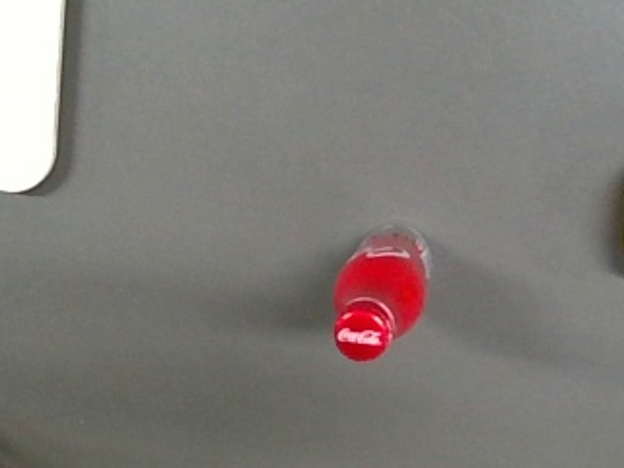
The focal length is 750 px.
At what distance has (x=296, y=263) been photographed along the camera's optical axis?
0.54m

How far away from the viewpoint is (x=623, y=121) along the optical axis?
0.48m

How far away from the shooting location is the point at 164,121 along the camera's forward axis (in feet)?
1.77

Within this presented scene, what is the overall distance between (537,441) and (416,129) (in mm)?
242

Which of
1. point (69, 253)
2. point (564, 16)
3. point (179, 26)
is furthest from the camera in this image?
point (69, 253)

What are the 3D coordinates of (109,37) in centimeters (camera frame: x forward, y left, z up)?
(53.8, 13.6, 13.2)

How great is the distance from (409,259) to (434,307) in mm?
104

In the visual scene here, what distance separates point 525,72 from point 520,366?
20.2 cm

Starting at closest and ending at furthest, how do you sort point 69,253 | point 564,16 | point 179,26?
point 564,16
point 179,26
point 69,253

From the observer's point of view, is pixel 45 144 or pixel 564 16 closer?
pixel 564 16

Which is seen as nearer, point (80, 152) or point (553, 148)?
point (553, 148)

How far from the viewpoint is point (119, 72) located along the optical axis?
0.54 m

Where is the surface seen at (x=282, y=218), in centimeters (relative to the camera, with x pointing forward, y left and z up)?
(53.6, 2.0, 1.0)

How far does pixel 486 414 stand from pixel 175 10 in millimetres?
355

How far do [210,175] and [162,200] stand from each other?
1.61 inches

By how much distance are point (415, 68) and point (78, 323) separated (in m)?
0.31

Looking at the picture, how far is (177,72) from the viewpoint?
1.750ft

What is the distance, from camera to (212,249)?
549 mm

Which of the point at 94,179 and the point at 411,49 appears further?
the point at 94,179

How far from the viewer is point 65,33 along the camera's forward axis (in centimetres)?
54.3

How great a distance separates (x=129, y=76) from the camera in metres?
0.54

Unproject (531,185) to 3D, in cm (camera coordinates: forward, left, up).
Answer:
(50.0, -14.9, 3.3)

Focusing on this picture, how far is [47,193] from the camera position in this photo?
56.5 cm
